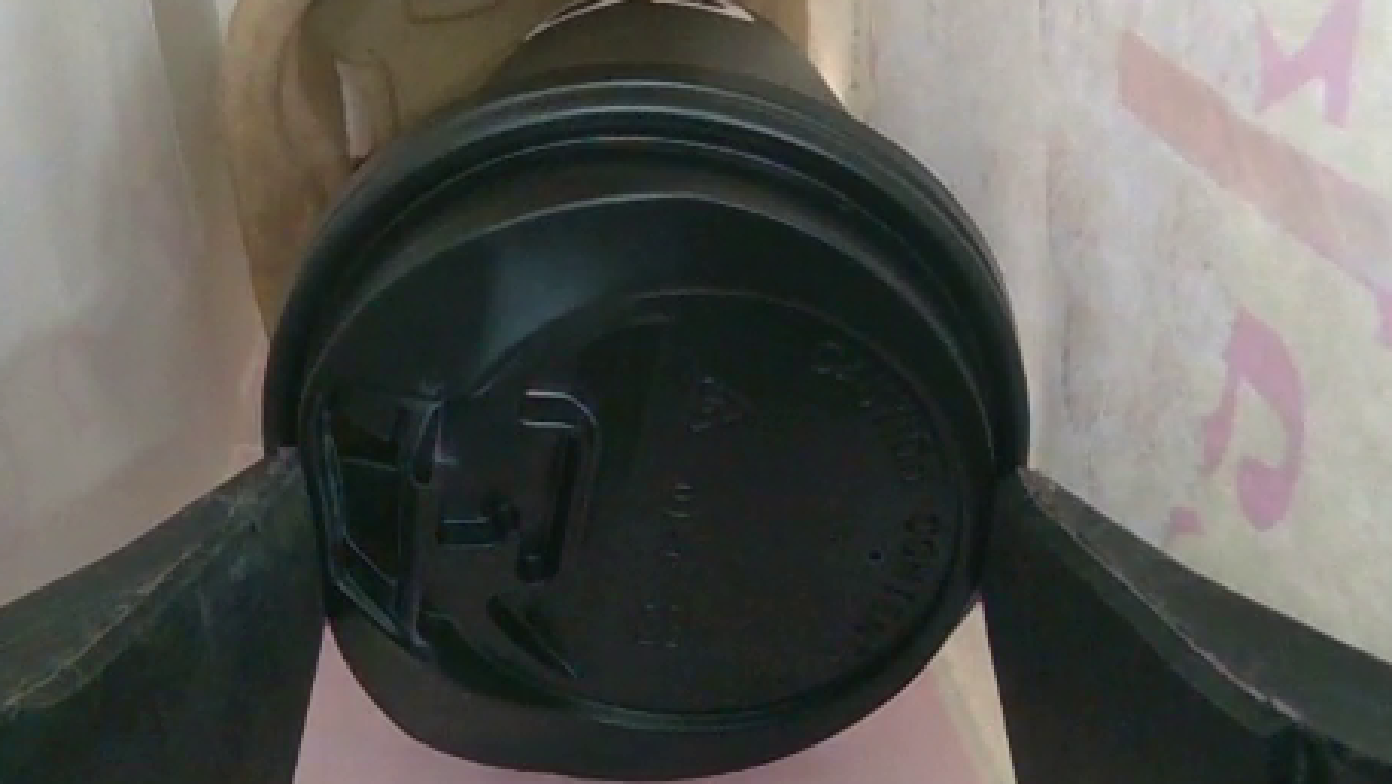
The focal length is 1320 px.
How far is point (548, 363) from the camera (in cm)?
13.1
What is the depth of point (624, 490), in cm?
13.8
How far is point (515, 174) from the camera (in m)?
0.131
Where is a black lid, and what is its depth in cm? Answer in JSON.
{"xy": [645, 405], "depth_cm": 13.4}
